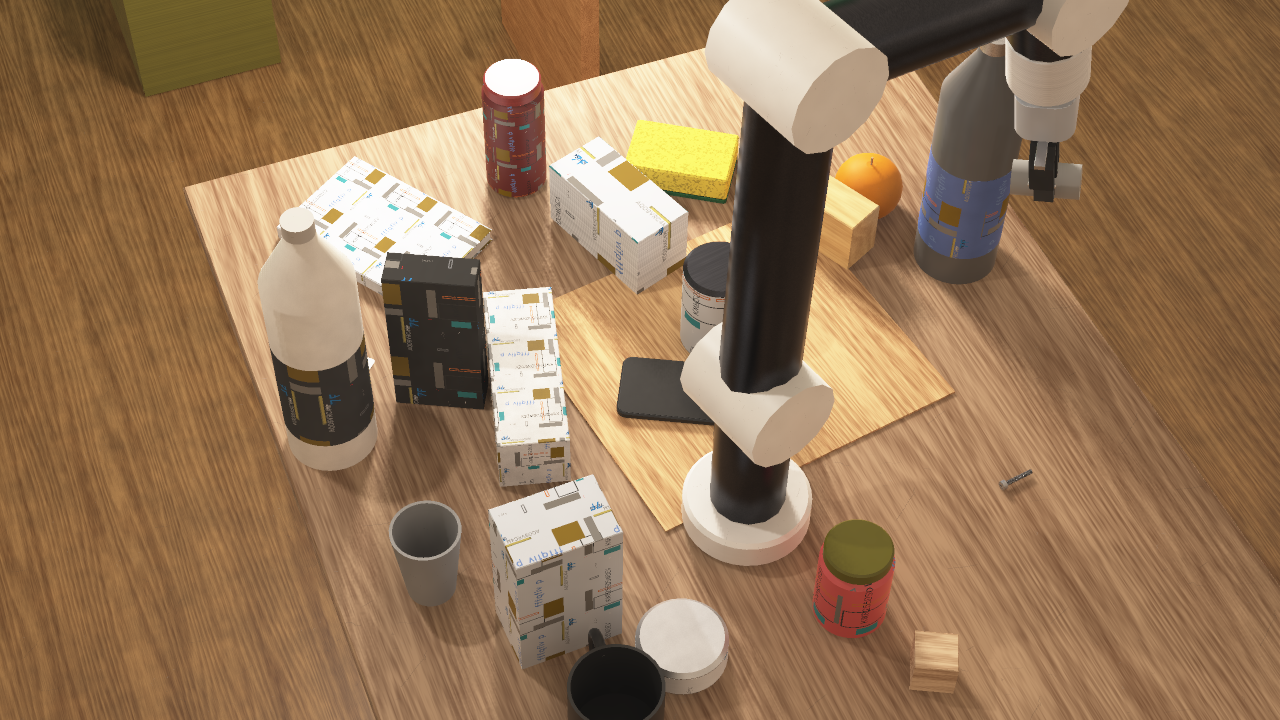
The estimated distance from the mug at pixel (615, 683) to the bottle at pixel (968, 170) is 2 feet.
The spot at pixel (707, 268) and the spot at pixel (569, 71) are 5 feet apart.
The camera is separated from the bottle at pixel (968, 170) by 7 feet.
The cube at pixel (934, 661) is at a depth of 6 feet.
